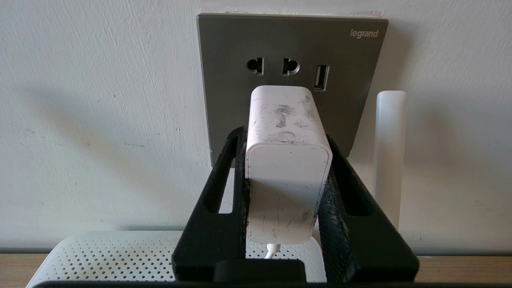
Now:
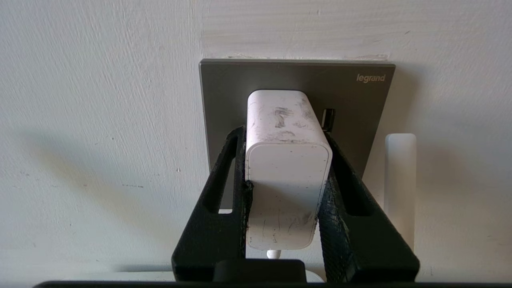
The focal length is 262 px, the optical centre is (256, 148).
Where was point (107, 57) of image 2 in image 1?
[107, 11]
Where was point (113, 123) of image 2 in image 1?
[114, 79]
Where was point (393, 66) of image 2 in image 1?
[386, 21]
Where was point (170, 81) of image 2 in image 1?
[169, 37]
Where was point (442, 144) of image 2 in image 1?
[434, 106]
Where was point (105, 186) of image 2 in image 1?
[108, 144]
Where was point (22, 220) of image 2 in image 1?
[30, 178]
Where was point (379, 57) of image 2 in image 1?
[373, 13]
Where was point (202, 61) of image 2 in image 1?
[200, 15]
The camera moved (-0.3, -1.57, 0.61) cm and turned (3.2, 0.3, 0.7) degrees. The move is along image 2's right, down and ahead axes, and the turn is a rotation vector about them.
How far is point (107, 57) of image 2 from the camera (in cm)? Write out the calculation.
Match in image 1: (107, 11)
Lens distortion: small
With the camera's turn undone = (107, 11) rotated by (-3.2, -0.3, -0.7) degrees = (108, 31)
Shift in y = 31 - 57 = -26 px
Pixels from centre = 31 - 148 = -117 px
Depth = (focal length * move down - pixels from centre * move ahead) / shift = (262 * (-1.57) - (-117) * 0.61) / (-26) = (-411.34 - (-71.37)) / (-26) = -339.97 / (-26) = 13.1 cm
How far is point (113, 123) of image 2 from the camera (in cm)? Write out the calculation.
Match in image 1: (114, 79)
Lens distortion: small
With the camera's turn undone = (114, 79) rotated by (-3.2, -0.3, -0.7) degrees = (113, 96)
Shift in y = 96 - 123 = -27 px
Pixels from centre = 96 - 148 = -52 px
Depth = (focal length * move down - pixels from centre * move ahead) / shift = (262 * (-1.57) - (-52) * 0.61) / (-27) = (-411.34 - (-31.72)) / (-27) = -379.62 / (-27) = 14.1 cm
